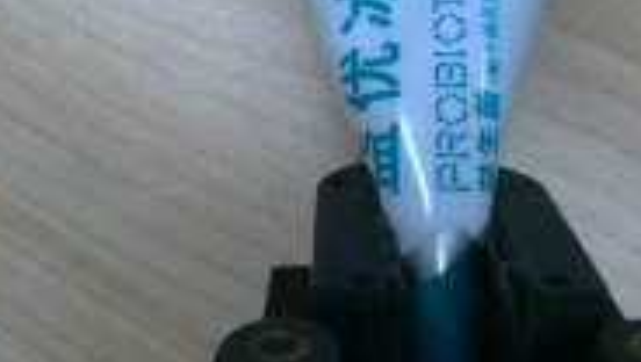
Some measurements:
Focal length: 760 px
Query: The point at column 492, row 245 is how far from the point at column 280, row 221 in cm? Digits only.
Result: 4.9
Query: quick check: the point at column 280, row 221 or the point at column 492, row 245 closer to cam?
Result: point at column 492, row 245
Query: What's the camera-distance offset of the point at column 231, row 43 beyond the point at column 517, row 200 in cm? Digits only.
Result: 4.0
